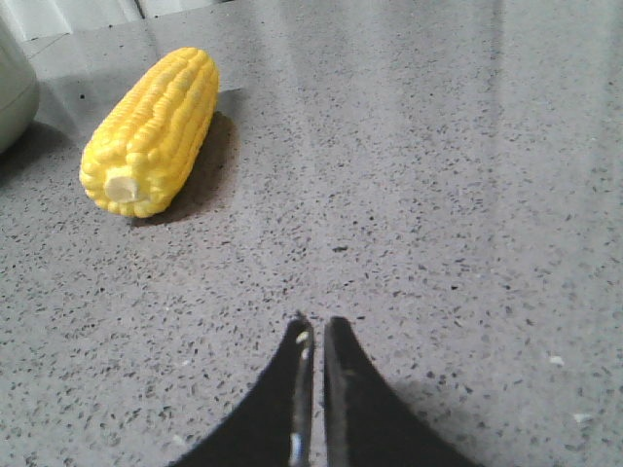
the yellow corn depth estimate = 22 cm
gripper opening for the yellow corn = 5 cm
